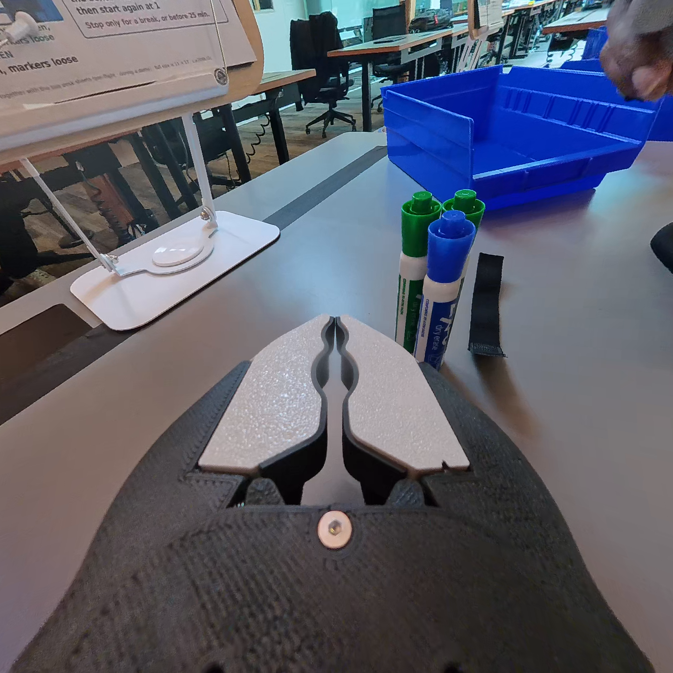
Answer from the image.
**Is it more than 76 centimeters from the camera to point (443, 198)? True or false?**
False

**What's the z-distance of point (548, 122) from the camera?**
40.3 centimeters

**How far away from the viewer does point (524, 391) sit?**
18.9 centimeters

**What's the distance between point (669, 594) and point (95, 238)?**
306.1 centimeters

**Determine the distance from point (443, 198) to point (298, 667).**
43.3 centimeters

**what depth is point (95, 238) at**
222.5 centimeters

